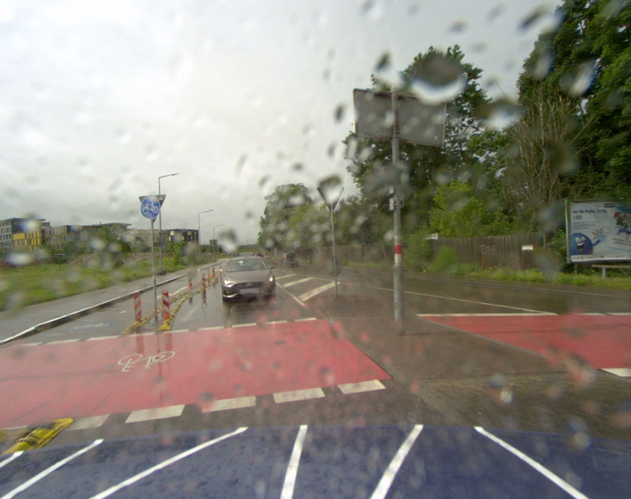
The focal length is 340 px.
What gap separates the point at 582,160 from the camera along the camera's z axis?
54.9 feet

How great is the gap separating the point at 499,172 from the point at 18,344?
2247 centimetres

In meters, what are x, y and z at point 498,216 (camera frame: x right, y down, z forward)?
(10.43, -1.88, 20.02)

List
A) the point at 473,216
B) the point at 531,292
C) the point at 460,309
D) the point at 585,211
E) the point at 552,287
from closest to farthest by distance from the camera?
the point at 460,309 → the point at 531,292 → the point at 552,287 → the point at 585,211 → the point at 473,216

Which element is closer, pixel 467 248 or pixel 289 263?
pixel 467 248

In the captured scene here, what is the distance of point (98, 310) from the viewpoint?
36.6ft

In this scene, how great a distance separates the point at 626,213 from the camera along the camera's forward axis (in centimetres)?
1467

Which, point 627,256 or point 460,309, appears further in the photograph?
point 627,256

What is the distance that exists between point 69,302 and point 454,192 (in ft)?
75.7

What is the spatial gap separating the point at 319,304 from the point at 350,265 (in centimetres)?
2456

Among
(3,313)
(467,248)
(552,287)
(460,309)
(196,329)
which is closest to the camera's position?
(196,329)

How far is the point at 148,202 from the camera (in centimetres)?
883

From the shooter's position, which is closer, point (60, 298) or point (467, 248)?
point (60, 298)

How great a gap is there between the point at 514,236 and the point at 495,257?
146cm

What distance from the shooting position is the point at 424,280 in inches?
723

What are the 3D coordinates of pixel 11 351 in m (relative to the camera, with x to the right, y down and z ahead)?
(-6.11, 2.05, 6.60)

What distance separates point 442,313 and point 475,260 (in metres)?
11.3

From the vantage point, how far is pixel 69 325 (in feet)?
29.9

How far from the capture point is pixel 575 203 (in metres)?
14.5

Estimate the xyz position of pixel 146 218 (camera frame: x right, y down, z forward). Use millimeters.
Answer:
(-4428, -793, 8747)

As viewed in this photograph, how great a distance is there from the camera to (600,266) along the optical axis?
15276 millimetres

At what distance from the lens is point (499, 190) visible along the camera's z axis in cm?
2086

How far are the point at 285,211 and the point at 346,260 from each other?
21599 millimetres
